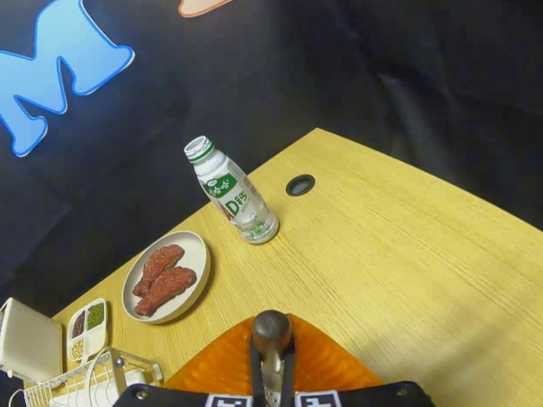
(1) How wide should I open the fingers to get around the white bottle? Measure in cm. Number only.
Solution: 6.0
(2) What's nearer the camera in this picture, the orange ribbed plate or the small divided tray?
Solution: orange ribbed plate
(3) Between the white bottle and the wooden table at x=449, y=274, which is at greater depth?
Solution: white bottle
